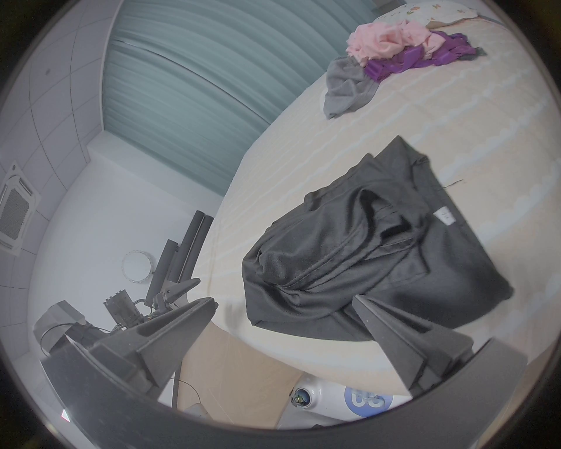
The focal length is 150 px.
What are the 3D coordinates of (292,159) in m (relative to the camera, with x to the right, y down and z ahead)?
(0.036, -0.192, 0.424)

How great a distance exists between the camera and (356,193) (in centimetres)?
14.1

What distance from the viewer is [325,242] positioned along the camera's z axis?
0.151 meters

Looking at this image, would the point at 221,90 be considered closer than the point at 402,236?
No

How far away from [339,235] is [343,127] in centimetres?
28.2

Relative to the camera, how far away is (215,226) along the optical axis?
2.892ft

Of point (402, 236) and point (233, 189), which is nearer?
point (402, 236)

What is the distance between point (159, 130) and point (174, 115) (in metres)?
0.410

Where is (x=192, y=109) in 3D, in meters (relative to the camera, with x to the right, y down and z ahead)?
(-1.007, -1.325, 1.318)

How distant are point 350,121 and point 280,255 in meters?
0.323

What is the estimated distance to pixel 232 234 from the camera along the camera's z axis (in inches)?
21.24

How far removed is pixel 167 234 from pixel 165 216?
28.7 cm

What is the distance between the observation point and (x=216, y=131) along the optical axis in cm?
158.8

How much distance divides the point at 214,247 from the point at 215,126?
159.8cm

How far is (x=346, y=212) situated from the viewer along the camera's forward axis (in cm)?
14.2

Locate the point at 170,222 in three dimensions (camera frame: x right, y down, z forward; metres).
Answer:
(-1.785, -0.034, 2.137)

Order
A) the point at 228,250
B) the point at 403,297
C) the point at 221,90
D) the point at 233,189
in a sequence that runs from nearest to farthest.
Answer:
the point at 403,297
the point at 228,250
the point at 233,189
the point at 221,90

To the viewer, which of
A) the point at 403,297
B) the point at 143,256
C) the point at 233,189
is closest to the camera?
the point at 403,297

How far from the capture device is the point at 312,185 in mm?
284

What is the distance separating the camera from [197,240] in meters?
2.216

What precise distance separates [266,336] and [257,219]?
0.946 ft

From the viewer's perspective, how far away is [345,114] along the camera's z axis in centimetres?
30.5

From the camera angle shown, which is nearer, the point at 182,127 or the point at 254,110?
the point at 254,110
